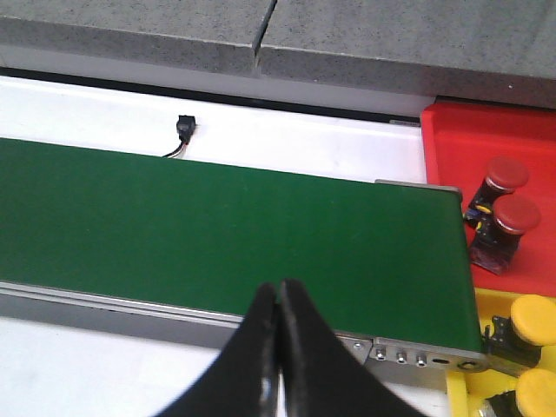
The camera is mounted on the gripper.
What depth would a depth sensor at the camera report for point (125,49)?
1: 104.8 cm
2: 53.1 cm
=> 2
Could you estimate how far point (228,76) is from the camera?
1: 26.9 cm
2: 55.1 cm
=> 2
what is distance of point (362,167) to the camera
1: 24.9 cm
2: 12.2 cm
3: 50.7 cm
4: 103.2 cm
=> 3
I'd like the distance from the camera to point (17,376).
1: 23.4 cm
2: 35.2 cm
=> 2
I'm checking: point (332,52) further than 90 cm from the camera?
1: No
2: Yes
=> 1
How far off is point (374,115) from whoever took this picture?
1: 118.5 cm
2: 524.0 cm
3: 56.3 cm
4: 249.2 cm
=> 3
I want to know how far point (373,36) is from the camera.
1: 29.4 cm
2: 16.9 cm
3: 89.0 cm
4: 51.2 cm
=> 4
